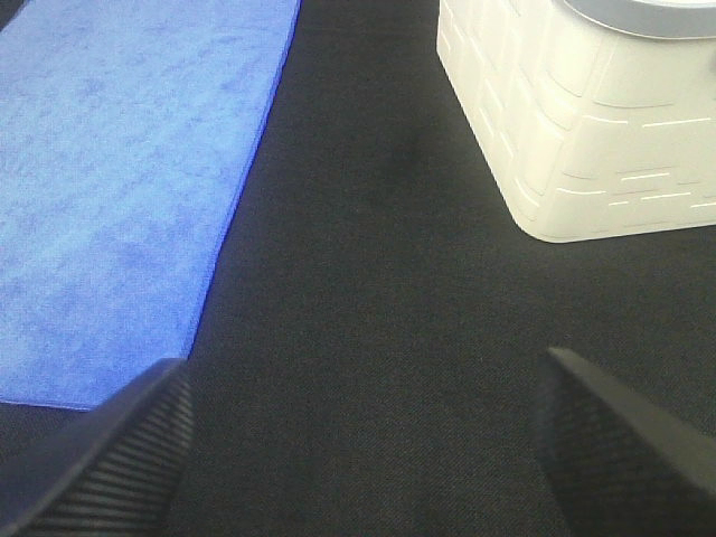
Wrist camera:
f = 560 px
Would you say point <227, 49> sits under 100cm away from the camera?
yes
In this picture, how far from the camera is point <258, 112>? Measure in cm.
approx. 53cm
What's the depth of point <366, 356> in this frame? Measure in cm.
approx. 38cm
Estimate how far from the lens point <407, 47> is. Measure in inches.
approx. 24in
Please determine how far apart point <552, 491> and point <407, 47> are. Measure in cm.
approx. 45cm
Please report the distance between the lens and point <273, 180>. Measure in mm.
approx. 479mm
